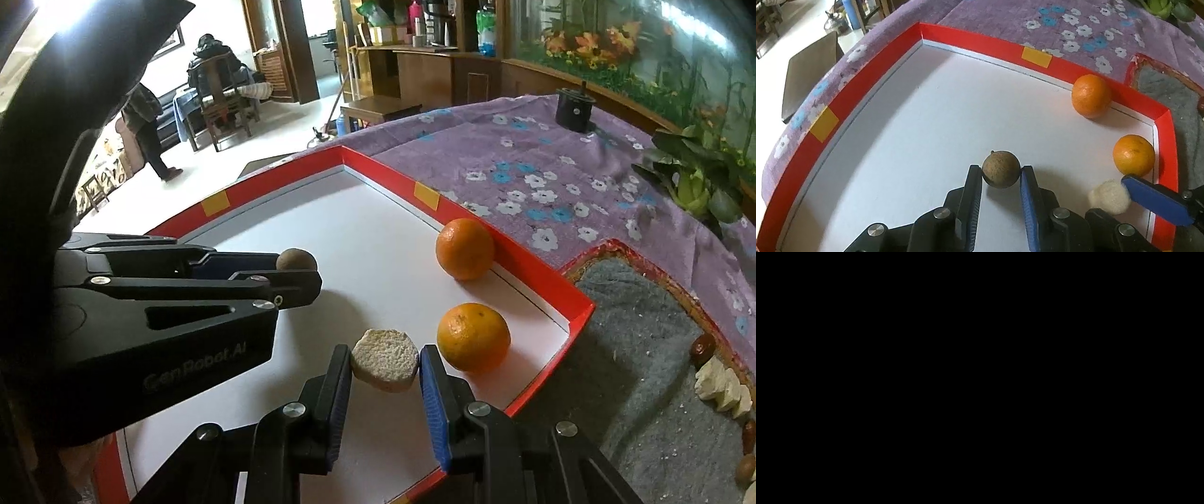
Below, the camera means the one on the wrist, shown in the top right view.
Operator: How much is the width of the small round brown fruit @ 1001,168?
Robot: About 0.021 m.
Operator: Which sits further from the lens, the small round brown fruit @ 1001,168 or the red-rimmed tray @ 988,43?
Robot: That's the red-rimmed tray.
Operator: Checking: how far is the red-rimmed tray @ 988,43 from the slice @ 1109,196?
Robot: About 0.156 m apart.
